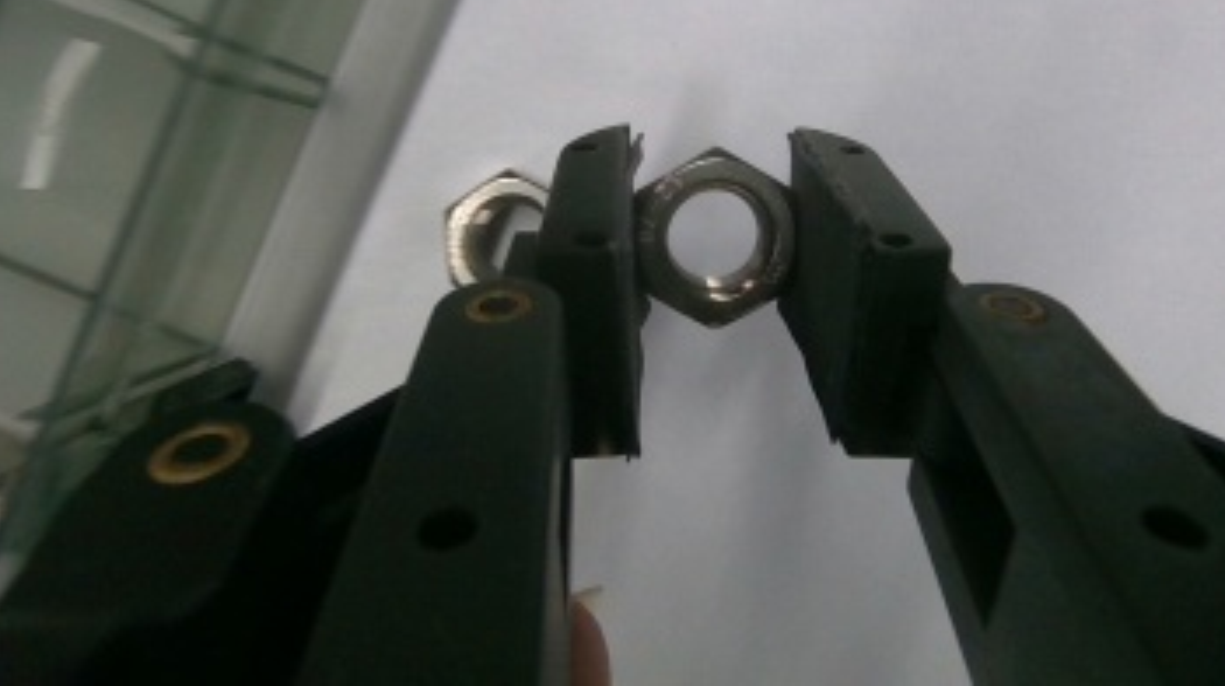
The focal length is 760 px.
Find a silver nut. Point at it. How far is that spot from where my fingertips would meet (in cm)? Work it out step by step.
Where the fingertips would meet: at (702, 233), depth ≈ 10.8 cm
Silver nut: at (712, 299), depth ≈ 10.1 cm
Ahead = object depth - fingertip depth = 10.1 - 10.8 = -0.7 cm
Right of the fingertips ≈ 0.1 cm
Down from the fingertips ≈ 0.9 cm
Total distance = √(ahead² + right² + down²) = √((-0.7)² + 0.1² + 0.9²) = 1.1 cm
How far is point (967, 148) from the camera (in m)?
0.134
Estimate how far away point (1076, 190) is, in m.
0.136
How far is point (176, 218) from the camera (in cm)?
12.7
